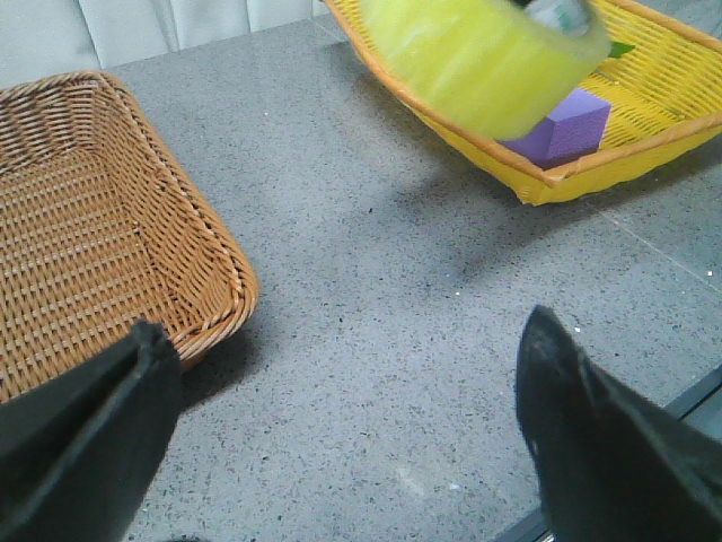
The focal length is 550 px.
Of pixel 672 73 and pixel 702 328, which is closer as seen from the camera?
pixel 702 328

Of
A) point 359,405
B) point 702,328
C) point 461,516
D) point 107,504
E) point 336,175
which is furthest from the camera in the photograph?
point 336,175

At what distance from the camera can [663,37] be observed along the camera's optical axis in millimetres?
552

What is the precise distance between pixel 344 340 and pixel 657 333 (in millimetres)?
202

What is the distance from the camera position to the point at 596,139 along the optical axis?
1.447 ft

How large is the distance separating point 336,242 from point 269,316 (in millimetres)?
86

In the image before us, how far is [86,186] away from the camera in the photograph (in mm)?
458

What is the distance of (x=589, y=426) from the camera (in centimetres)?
8.1

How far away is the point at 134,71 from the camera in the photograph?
64.2cm

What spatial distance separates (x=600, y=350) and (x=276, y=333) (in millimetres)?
207

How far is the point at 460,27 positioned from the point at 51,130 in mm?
403

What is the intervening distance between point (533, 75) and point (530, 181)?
15.2cm

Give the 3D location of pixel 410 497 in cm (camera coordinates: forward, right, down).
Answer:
(28.7, 2.5, 12.9)

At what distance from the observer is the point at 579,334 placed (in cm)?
36.0

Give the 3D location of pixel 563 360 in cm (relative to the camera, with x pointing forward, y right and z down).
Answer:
(8.8, 3.2, 1.8)

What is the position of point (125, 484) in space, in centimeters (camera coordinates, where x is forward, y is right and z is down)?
(8.3, -3.5, 3.6)

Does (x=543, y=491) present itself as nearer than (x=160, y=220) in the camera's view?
Yes

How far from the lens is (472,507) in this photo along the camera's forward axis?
0.283 metres

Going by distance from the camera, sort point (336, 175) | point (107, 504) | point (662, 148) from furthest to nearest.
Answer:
point (336, 175)
point (662, 148)
point (107, 504)

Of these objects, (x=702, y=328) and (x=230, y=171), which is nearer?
(x=702, y=328)

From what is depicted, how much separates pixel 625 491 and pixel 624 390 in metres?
0.013

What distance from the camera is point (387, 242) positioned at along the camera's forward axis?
0.427 m

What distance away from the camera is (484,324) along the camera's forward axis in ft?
1.205
